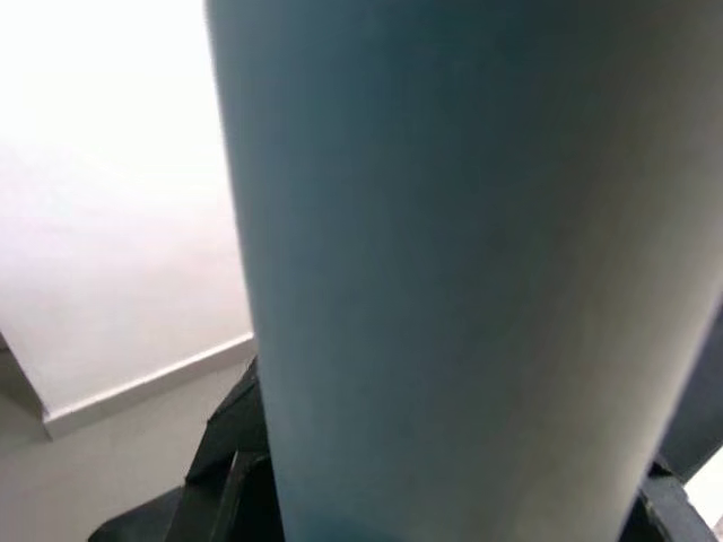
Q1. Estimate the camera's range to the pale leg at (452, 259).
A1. approximately 4.3 centimetres

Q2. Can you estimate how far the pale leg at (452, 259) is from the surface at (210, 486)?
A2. approximately 4.7 centimetres

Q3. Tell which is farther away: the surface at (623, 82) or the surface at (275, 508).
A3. the surface at (275, 508)

